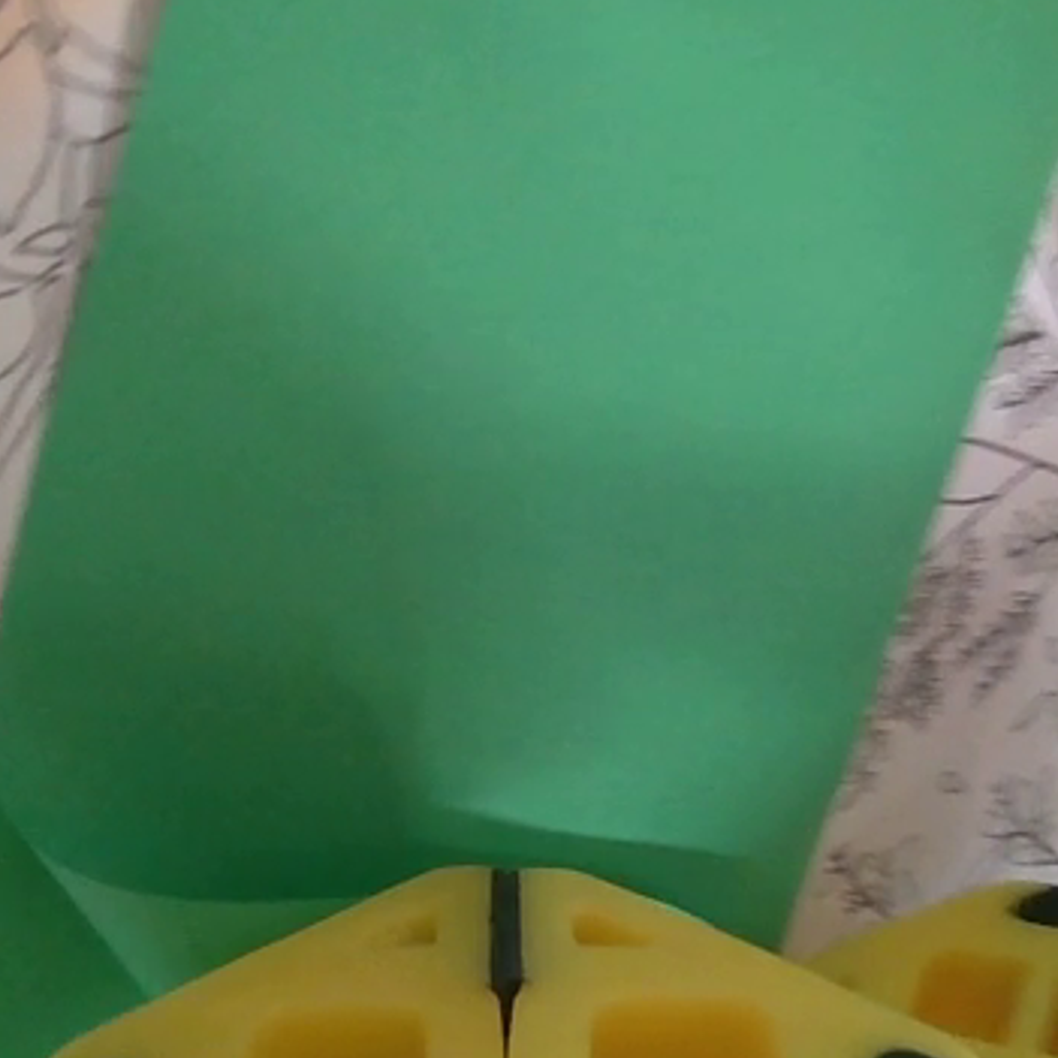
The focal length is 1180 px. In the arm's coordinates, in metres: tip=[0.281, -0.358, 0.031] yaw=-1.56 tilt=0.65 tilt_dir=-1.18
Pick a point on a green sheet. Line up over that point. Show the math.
Green sheet: pixel (604, 125)
Where the gripper would land: (416, 854)
Gap right in the image: about 0.020 m
Gap up in the image: about 0.063 m
Image right, in the arm's axes = (cos(yaw), sin(yaw)) = (cos(-1.56), sin(-1.56)) = (0.011, -1.000)
Image up, in the arm's axes = (-sin(yaw), cos(yaw)) = (1.000, 0.011)
Move = gap right * image right + gap up * image up = 0.020 * (0.011, -1.000) + 0.063 * (1.000, 0.011) = (0.063, -0.019) m
Goal = tip + move = (0.281, -0.358) + (0.063, -0.019) = (0.344, -0.377) m
Distance to move = sqrt(0.063^2 + (-0.019)^2) = 0.066 m
Already lined up (within 0.02 m)? 0.066 >= 0.02, so no
